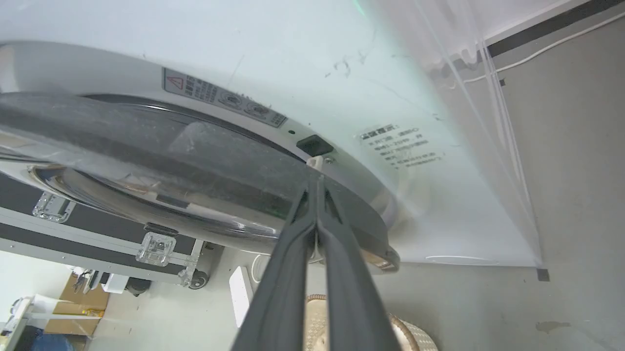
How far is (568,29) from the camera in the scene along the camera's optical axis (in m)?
0.52

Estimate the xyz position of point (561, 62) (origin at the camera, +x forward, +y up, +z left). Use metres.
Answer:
(0.511, 0.251, -0.563)

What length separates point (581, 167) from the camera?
0.42m

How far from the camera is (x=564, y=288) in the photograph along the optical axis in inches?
14.71

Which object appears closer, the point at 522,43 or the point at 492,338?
the point at 492,338

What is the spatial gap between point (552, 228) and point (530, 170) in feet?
0.40

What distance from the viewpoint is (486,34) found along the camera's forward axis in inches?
23.85

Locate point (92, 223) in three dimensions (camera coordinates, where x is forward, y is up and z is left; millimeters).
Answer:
(781, -168, 738)

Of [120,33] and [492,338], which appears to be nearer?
[120,33]

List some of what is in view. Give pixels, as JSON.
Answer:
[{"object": "warning sticker", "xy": [222, 96]}]

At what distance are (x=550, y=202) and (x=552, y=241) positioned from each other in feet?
0.24

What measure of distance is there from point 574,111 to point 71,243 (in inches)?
54.72

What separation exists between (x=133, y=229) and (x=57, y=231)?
0.682 ft

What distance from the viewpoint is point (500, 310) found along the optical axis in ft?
1.39

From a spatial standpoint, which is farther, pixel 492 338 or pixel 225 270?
pixel 225 270

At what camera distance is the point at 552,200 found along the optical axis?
1.414 feet

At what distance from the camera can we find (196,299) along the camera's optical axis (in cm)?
126.9

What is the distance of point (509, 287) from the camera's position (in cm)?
42.8
